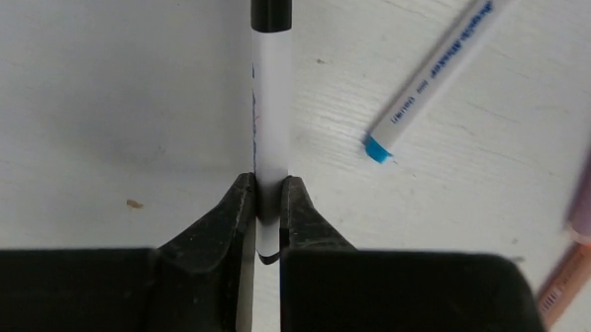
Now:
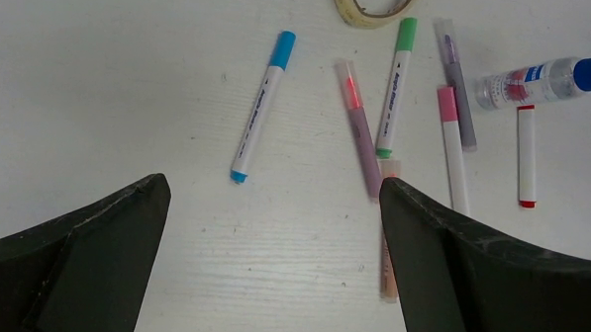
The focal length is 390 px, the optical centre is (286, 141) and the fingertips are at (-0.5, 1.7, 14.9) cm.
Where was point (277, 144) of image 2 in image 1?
[465, 109]
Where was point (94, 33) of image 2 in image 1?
out of view
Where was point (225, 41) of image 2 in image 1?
out of view
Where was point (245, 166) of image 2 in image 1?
[398, 141]
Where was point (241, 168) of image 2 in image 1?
[389, 143]
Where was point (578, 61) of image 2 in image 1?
out of view
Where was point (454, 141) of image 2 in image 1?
out of view
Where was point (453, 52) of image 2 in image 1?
out of view
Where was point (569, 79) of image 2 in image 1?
out of view
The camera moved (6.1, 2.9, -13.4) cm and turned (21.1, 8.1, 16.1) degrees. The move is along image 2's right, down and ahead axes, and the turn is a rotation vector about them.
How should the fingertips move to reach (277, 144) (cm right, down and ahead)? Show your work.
Same point in image 1: (465, 109)
Lens distortion: small
Corrected for the turn = (465, 109) rotated by (-21.1, -8.1, -16.1) degrees = (409, 212)
Parallax in x = 409 - 277 = 132 px
Pixels from centre = 409 - 286 = 123 px
Depth = (focal length × move right - pixels from centre × move ahead) / parallax = (390 × 6.1 - 123 × (-13.4)) / 132 = (2379 - (-1648.2)) / 132 = 4027.2 / 132 = 30.5 cm
Right of the camera = (x - centre x) × depth / focal length = (277 - 286) × 30.5 / 390 = -0.7 cm
Down from the camera = (y - centre y) × depth / focal length = (144 - 141) × 30.5 / 390 = 0.2 cm
Offset = (right, down, depth) - fingertips = (-0.7, 0.2, 30.5) - (-0.5, 1.7, 14.9) = (-0.2, -1.5, 15.6) cm
Would the fingertips close on that exact spot? no
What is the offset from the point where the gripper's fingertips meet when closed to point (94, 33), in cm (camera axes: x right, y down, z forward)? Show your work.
Same point in image 1: out of view, so can't triangulate
Depth by eye ≈ 27.6 cm
Right of the camera = (x - centre x) × depth / focal length = (94 - 286) × 27.6 / 390 = -13.6 cm
Down from the camera = (y - centre y) × depth / focal length = (33 - 141) × 27.6 / 390 = -7.6 cm
Offset = (right, down, depth) - fingertips = (-13.6, -7.6, 27.6) - (-0.5, 1.7, 14.9) = (-13.1, -9.3, 12.7) cm
Would the fingertips close on that exact spot? no
